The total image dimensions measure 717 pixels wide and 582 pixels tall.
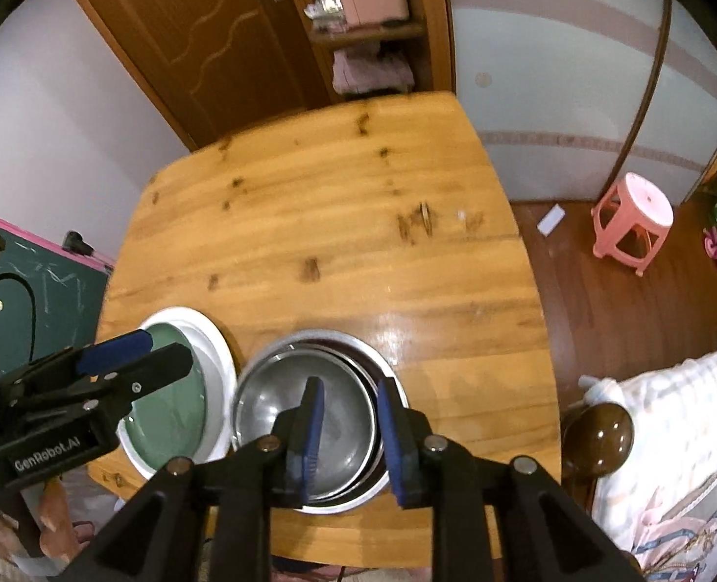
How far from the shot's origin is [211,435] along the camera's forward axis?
25.2cm

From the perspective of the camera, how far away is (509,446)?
21.8cm

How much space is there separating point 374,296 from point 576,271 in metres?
1.033

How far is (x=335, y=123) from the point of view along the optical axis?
0.451 m

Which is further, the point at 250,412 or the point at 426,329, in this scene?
the point at 426,329

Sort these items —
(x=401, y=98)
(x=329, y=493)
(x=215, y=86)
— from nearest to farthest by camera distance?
(x=329, y=493) → (x=401, y=98) → (x=215, y=86)

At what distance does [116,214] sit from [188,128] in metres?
0.697

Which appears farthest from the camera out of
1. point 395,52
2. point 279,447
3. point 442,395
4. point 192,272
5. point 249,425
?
point 395,52

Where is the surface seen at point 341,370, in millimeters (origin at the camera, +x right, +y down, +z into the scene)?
(-12, 56, 206)

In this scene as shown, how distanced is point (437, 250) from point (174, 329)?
301mm

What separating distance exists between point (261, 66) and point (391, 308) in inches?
54.91

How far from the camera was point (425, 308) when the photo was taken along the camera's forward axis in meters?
0.289

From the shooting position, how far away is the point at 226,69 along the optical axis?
1024mm

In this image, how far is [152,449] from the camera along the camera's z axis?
0.870ft

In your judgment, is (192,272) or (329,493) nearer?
(329,493)

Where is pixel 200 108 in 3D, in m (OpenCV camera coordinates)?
(-0.810, -0.972, 1.194)

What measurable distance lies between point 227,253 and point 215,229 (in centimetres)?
6.1

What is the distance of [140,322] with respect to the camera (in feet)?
1.203

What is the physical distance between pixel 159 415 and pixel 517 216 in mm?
1270

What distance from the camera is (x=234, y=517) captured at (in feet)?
0.161

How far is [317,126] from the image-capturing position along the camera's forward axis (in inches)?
18.01

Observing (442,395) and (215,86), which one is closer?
(442,395)

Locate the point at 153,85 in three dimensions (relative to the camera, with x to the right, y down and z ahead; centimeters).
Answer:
(-101.6, -106.7, 97.4)
